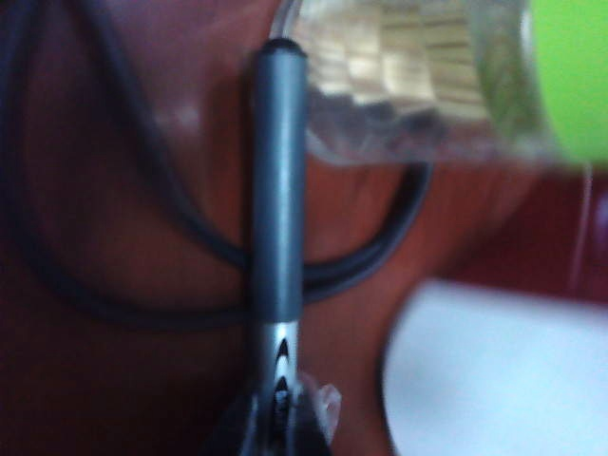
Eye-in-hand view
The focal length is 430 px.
Input: What's the z-distance of the spot at [185, 189] from the camera?
Output: About 10.0 cm.
Input: Please report the distance between the lens and the spot at [220, 426].
Output: About 8.1 cm.
Input: Give me the depth of the spot at [227, 224].
Output: About 10.9 cm.
Input: What's the depth of the spot at [272, 354] in this frame?
Output: About 9.7 cm.
Input: Estimate depth: the spot at [268, 328].
Output: About 9.7 cm.
Input: I need to know if the spot at [289, 324] is closer than 20 cm to the camera.
Output: Yes.
Input: Please tell me the depth of the spot at [290, 59] as seen from the camera.
Output: About 9.0 cm.
Input: I'm wondering how far the spot at [272, 354] is from the spot at [185, 189].
Output: About 4.3 cm.
